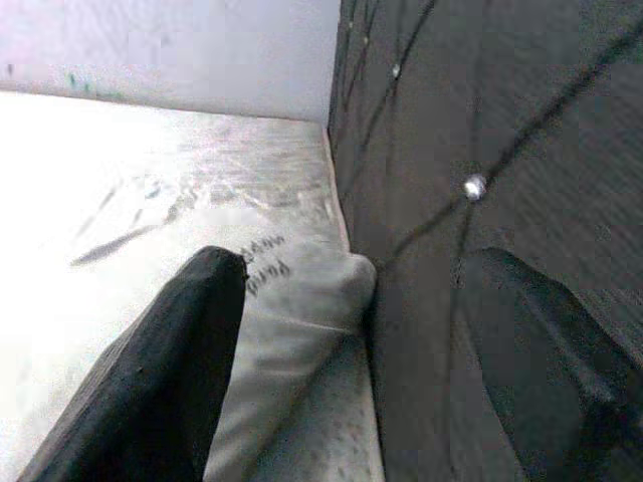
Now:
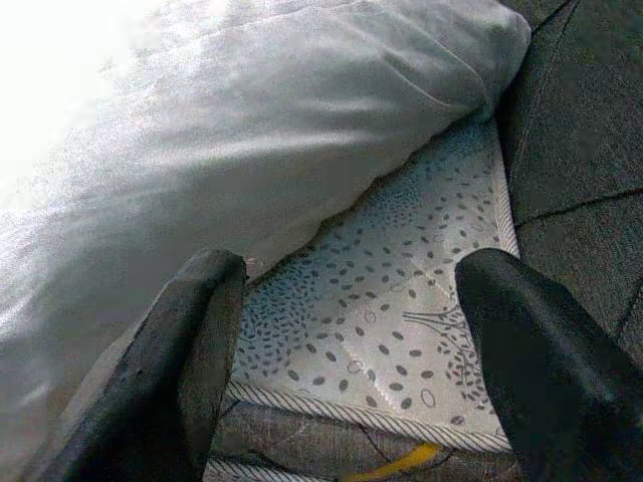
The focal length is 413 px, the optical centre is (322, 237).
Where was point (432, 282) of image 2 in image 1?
out of view
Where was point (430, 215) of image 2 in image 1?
[315, 452]
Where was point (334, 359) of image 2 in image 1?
out of view
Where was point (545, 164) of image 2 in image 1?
[393, 406]
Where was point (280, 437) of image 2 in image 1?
out of view
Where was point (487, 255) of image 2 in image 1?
on the gripper
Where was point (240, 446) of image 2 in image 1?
out of view
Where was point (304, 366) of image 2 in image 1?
out of view
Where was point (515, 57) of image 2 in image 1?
[367, 292]
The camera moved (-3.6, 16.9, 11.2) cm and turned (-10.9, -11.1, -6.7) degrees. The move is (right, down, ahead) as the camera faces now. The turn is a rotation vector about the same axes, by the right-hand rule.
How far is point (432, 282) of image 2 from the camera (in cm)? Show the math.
Match in image 1: out of view, so can't triangulate
Estimated depth ≈ 32.0 cm
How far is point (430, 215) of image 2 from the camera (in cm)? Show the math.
Match in image 1: (315, 452)
Lens distortion: small
With the camera's turn undone = (315, 452) rotated by (10.9, 11.1, 6.7) degrees = (374, 364)
Shift in y = 364 − 215 = 149 px
Pixels from centre = 364 − 237 = 127 px
Depth = (focal length × move down − pixels from centre × move ahead) / shift = (413 × 16.9 − 127 × 11.2) / 149 = (6979.7 − 1422.4) / 149 = 5557.3 / 149 = 37.3 cm
